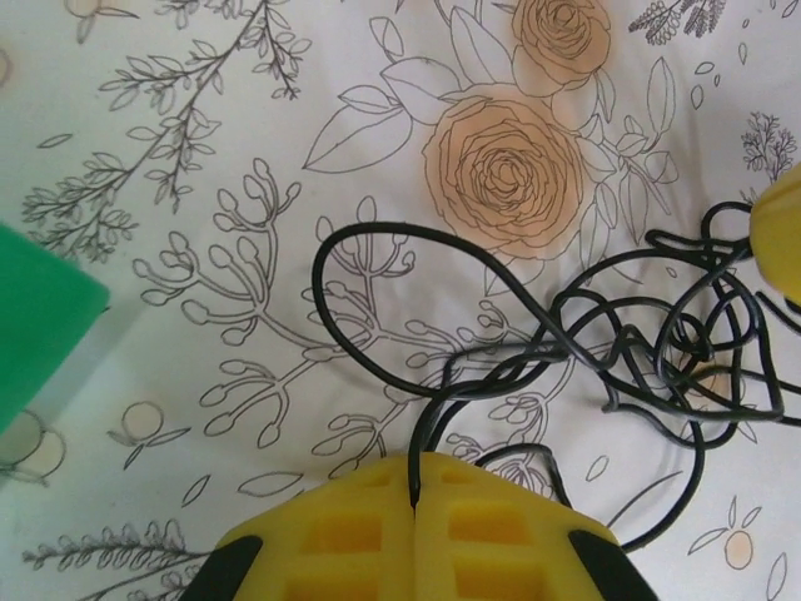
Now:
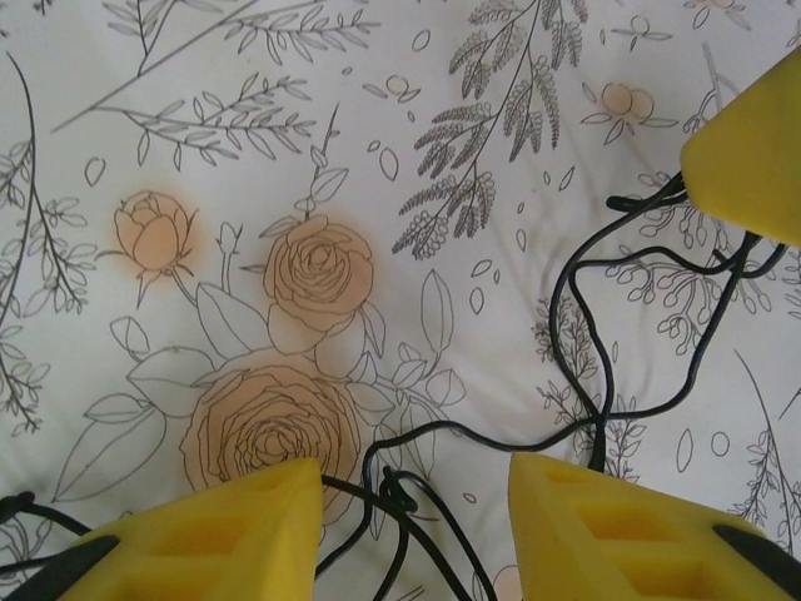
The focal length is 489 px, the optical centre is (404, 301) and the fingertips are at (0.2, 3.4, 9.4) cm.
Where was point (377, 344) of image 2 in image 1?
[606, 110]
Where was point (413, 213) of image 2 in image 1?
[650, 1]
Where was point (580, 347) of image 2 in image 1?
[781, 166]
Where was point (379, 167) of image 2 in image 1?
out of view
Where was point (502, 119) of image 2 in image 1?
out of view
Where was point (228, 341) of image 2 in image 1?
[475, 67]
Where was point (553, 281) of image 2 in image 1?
[766, 98]
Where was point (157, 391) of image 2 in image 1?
[406, 93]
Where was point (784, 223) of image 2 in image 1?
out of view
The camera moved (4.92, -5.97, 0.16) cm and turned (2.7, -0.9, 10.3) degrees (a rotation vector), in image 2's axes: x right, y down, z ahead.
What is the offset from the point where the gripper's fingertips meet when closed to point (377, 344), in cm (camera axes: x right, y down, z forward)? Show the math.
Match in image 1: (606, 110)
Lens distortion: small
Without the rotation = (606, 110) rotated by (-2.7, 0.9, -10.3) degrees = (576, 102)
Parallax in y = 102 − 344 = -242 px
Pixels from centre = 102 − 301 = -199 px
Depth = (focal length × move down − pixels from centre × move ahead) ÷ parallax = (489 × (-5.97) − (-199) × 0.16) ÷ (-242) = (-2919.33 − (-31.84)) ÷ (-242) = -2887.49 ÷ (-242) = 11.9 cm
Right of the camera = (x − centre x) × depth ÷ focal length = (377 − 404) × 11.9 ÷ 489 = -0.7 cm
Down from the camera = (y − centre y) × depth ÷ focal length = (344 − 301) × 11.9 ÷ 489 = 1.0 cm
Offset = (right, down, depth) − fingertips = (-0.7, 1.0, 11.9) − (0.2, 3.4, 9.4) = (-0.9, -2.4, 2.5) cm
Would the fingertips close on that exact spot? no
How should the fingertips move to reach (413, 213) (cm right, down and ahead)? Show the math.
Match in image 1: (650, 1)
Lens distortion: small
Without the rotation = (650, 1) rotated by (-2.7, 0.9, -10.3) degrees = (598, -9)
Parallax in y = -9 − 213 = -222 px
Pixels from centre = -9 − 301 = -310 px
Depth = (focal length × move down − pixels from centre × move ahead) ÷ parallax = (489 × (-5.97) − (-310) × 0.16) ÷ (-222) = (-2919.33 − (-49.6)) ÷ (-222) = -2869.73 ÷ (-222) = 12.9 cm
Right of the camera = (x − centre x) × depth ÷ focal length = (413 − 404) × 12.9 ÷ 489 = 0.2 cm
Down from the camera = (y − centre y) × depth ÷ focal length = (213 − 301) × 12.9 ÷ 489 = -2.3 cm
Offset = (right, down, depth) − fingertips = (0.2, -2.3, 12.9) − (0.2, 3.4, 9.4) = (0.0, -5.7, 3.5) cm
Would the fingertips close on that exact spot? no
